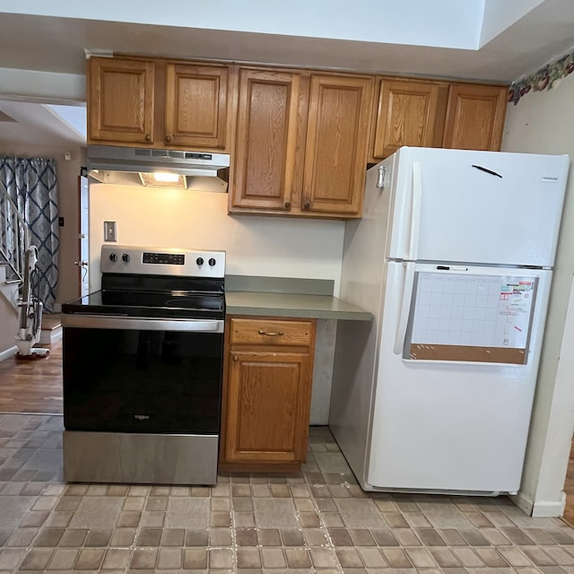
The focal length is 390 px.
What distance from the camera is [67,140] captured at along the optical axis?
4.71 meters

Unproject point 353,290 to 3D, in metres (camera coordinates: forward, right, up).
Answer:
(2.21, 0.38, -0.02)

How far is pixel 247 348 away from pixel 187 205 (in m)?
1.02

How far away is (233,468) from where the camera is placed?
6.53 ft

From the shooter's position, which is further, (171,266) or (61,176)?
(61,176)

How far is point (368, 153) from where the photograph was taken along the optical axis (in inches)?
81.8

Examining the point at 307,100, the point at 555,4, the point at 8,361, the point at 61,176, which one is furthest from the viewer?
the point at 61,176

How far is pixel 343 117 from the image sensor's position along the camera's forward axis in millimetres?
2055

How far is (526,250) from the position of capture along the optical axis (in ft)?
5.59

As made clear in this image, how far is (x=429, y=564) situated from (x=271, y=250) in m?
1.74

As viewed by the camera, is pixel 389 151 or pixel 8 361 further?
pixel 8 361

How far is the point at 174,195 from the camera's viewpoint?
2348 millimetres

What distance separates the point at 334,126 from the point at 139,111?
101 centimetres

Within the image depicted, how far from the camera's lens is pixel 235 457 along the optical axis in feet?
6.37

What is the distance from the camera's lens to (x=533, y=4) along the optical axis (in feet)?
4.75

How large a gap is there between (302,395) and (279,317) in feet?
1.35

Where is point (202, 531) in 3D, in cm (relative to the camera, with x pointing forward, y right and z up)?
(160, -35, -101)

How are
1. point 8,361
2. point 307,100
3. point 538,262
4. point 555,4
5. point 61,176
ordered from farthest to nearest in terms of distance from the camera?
1. point 61,176
2. point 8,361
3. point 307,100
4. point 538,262
5. point 555,4

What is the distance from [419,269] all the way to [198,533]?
1.44 meters

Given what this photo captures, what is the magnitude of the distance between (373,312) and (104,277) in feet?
5.07

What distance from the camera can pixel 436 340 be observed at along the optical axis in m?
1.73

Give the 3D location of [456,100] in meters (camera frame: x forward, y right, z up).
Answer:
(2.08, 0.91, 1.00)

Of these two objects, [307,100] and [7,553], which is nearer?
[7,553]
